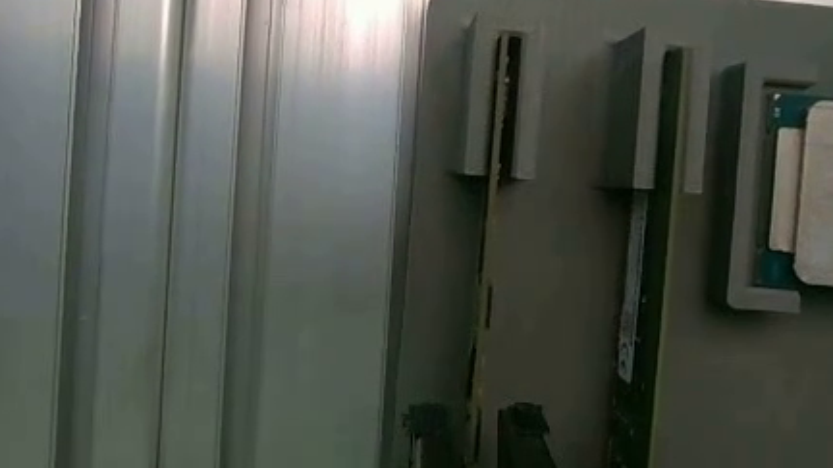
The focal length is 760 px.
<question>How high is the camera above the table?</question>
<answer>About 18.4 cm.</answer>
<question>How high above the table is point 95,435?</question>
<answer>About 0.0 cm.</answer>
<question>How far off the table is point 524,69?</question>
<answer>About 2.2 cm.</answer>
